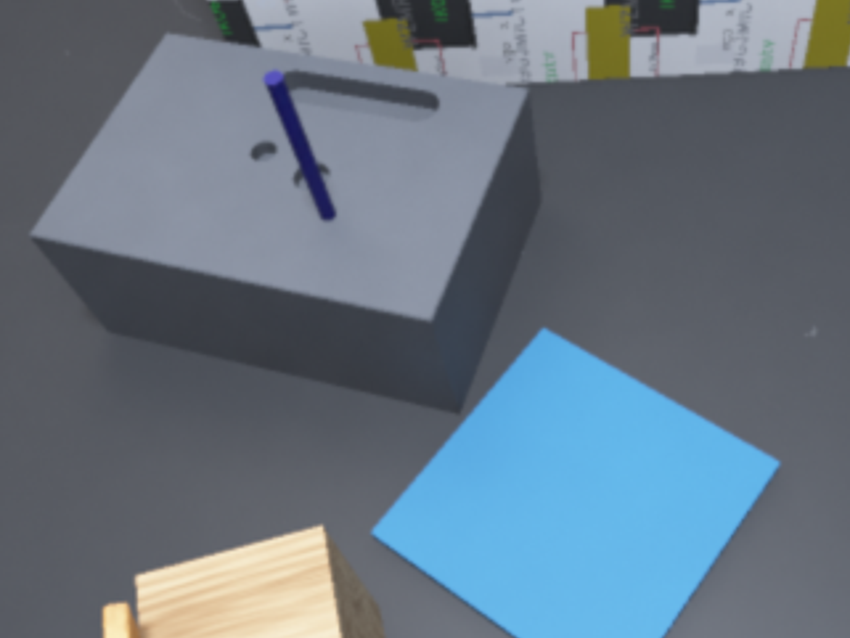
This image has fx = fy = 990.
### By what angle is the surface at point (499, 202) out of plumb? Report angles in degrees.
0

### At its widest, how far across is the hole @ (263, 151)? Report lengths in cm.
0.8

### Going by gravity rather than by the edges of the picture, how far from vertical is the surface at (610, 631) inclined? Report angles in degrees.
90

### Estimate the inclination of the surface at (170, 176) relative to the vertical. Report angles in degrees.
90

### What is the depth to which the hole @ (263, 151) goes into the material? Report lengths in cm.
0.5

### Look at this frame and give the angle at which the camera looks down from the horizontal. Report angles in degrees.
54

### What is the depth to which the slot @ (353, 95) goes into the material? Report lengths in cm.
0.7

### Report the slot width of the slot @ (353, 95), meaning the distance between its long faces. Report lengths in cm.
1.3

